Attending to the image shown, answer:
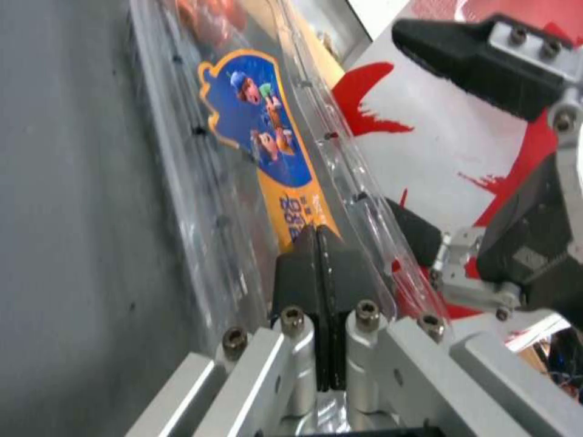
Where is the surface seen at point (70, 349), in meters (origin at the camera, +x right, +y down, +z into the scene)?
(-0.066, 0.029, 0.087)

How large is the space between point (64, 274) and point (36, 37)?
0.084 m

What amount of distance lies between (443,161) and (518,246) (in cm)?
14.4

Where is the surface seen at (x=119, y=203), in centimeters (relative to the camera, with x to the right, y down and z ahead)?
(-7.0, -0.5, 12.0)

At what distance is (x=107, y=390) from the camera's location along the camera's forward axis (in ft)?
0.294

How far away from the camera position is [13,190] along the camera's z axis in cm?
9.3

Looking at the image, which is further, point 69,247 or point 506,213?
point 506,213

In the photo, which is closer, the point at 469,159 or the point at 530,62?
the point at 530,62

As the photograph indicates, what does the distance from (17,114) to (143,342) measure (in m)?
0.076

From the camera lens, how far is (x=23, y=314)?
0.271ft

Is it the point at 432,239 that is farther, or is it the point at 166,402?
the point at 432,239

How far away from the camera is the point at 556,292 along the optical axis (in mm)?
143

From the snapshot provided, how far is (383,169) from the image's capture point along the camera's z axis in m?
0.317

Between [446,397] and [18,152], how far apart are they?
14.0cm

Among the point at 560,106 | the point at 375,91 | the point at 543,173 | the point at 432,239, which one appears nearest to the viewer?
the point at 560,106

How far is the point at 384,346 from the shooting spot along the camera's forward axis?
0.085m

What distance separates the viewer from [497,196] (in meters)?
0.243

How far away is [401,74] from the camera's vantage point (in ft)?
1.053

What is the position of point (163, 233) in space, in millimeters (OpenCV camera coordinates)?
(-59, 5, 136)

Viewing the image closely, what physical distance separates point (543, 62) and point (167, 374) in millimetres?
151

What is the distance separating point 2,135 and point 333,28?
124.23 inches

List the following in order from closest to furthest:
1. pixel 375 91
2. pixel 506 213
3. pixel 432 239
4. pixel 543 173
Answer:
pixel 543 173 < pixel 506 213 < pixel 432 239 < pixel 375 91

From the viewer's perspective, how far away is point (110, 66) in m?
0.148
